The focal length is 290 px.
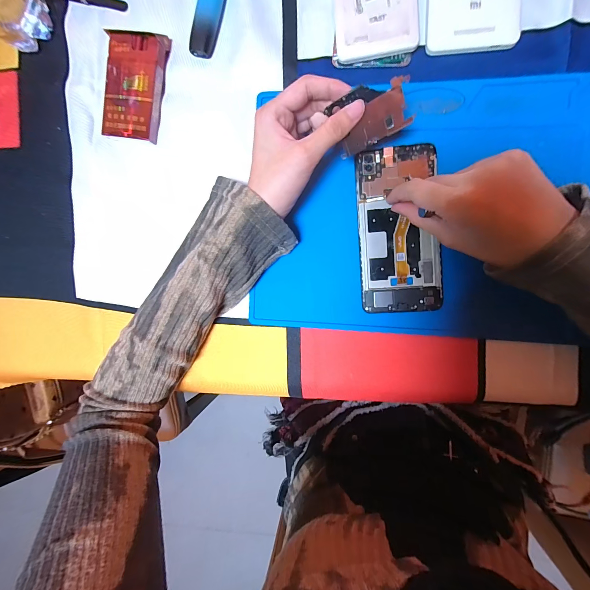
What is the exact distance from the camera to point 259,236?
246 millimetres

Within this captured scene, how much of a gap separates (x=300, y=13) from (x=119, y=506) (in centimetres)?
43.7

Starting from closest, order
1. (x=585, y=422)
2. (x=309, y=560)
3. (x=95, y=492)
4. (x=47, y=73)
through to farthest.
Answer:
(x=95, y=492)
(x=309, y=560)
(x=47, y=73)
(x=585, y=422)

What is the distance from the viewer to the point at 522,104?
0.249 meters

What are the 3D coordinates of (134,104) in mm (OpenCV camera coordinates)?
(-162, -192, 289)

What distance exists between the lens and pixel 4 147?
327mm

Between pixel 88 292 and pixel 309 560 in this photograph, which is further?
pixel 88 292

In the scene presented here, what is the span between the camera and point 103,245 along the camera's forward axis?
0.344 m

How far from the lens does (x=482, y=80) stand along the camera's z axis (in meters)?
0.253

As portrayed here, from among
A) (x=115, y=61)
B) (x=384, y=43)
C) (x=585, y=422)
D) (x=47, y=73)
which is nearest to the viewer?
(x=384, y=43)

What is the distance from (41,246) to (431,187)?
0.400 meters

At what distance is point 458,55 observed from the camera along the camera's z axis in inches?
10.08

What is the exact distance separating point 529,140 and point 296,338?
0.900 ft

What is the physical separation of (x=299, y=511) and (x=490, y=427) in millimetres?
285

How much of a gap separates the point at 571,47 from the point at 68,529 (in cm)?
51.4

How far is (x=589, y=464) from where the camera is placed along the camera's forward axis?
1.712ft

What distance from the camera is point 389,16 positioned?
25.2 cm

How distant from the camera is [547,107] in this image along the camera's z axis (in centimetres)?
24.7

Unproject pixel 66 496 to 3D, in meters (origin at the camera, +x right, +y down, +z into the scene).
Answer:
(-0.154, 0.136, 0.193)

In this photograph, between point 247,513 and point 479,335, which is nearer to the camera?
point 479,335

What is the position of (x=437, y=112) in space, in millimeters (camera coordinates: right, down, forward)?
(128, -164, 259)

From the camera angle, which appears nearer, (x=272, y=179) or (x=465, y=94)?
(x=272, y=179)

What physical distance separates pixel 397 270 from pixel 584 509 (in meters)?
0.608
